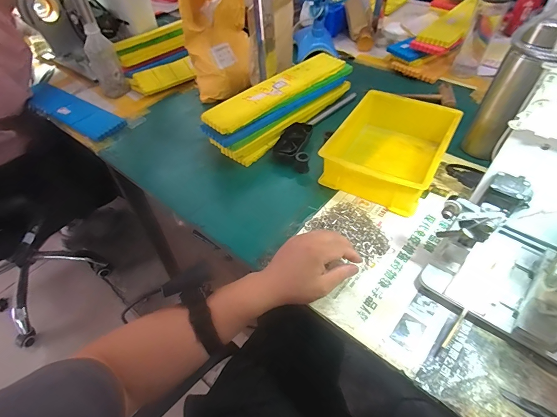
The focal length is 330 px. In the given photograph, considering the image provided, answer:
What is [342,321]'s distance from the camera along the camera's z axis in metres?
0.43

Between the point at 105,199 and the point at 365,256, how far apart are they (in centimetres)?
123.9

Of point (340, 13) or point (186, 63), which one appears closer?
point (186, 63)

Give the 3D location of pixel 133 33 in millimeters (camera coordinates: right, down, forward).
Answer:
(-408, -492, 923)

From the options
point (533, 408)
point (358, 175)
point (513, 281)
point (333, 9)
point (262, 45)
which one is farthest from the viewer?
point (333, 9)

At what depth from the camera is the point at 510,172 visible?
0.46 metres

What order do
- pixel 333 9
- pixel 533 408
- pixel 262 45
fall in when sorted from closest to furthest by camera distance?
1. pixel 533 408
2. pixel 262 45
3. pixel 333 9

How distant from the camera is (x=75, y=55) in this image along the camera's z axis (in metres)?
0.91

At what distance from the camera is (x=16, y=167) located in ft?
2.97

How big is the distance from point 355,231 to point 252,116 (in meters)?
0.29

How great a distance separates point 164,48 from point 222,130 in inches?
18.12

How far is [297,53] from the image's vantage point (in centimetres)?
95.7

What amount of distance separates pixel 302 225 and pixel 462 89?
0.57 m

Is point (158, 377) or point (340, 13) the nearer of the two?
point (158, 377)

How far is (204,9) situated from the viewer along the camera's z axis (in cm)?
71.8

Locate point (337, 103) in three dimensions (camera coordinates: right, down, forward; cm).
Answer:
(13.5, -24.1, 77.1)

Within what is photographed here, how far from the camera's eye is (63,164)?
977 mm

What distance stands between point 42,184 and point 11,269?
465mm

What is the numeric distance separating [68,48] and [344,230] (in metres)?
0.96

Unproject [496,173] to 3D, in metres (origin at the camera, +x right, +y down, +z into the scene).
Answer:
(0.296, -0.046, 0.460)

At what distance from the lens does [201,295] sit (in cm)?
41.5

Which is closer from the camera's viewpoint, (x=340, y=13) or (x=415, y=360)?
(x=415, y=360)

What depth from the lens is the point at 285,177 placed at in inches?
24.65
